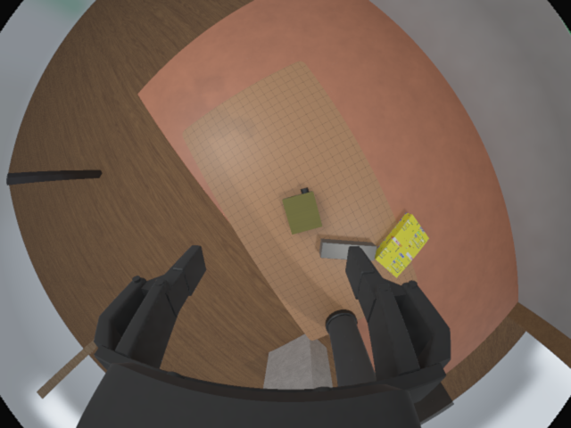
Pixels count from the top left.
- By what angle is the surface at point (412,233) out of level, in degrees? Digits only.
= 16
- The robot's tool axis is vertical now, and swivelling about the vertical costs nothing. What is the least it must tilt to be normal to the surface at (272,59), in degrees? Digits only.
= 0
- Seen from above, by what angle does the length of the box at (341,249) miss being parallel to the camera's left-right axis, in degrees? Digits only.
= 5
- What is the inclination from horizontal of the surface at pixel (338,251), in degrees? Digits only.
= 0
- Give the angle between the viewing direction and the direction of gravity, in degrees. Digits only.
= 9
